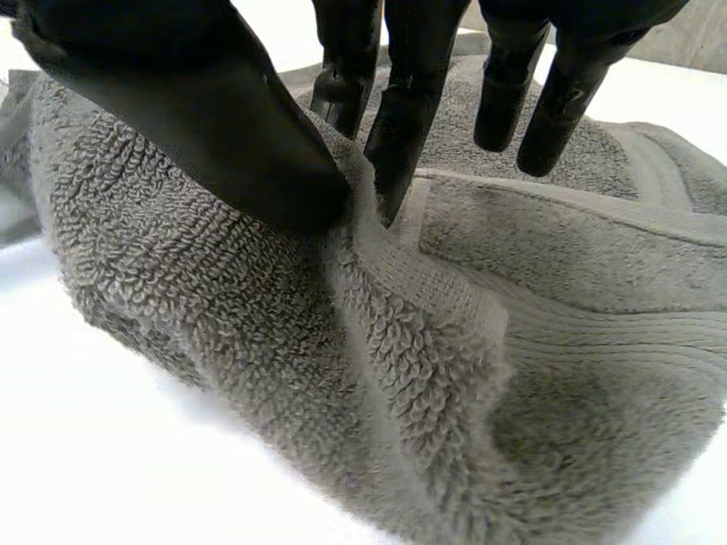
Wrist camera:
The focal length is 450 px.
Tell me the distance from the camera to the spot at pixel column 654, row 101. Report lengths in inches. Reply in plain English. -> The camera is 19.1 in from the spot at pixel column 654, row 101.
Tell me the distance from the camera to the spot at pixel column 676, row 53. Report lengths in inches. Reply in plain English. -> The camera is 23.5 in from the spot at pixel column 676, row 53.
Tell me the distance from the camera to the spot at pixel column 638, row 89. Report lengths in inches. Reply in plain English. -> The camera is 20.6 in from the spot at pixel column 638, row 89.
Tell me the distance from the camera to the spot at pixel column 686, row 32. Report lengths in inches. Reply in plain English. -> The camera is 22.8 in from the spot at pixel column 686, row 32.
Tell me the distance from the camera to the spot at pixel column 699, row 52. Report lengths in inches. Reply in plain English. -> The camera is 22.8 in from the spot at pixel column 699, row 52.
Tell me the distance from the camera to the spot at pixel column 629, row 81. Report lengths in inches. Reply in plain English. -> The camera is 21.6 in from the spot at pixel column 629, row 81.
Could you estimate how far the spot at pixel column 627, row 115 is from the camera, in inches? Reply in plain English. -> Maybe 18.1 in.
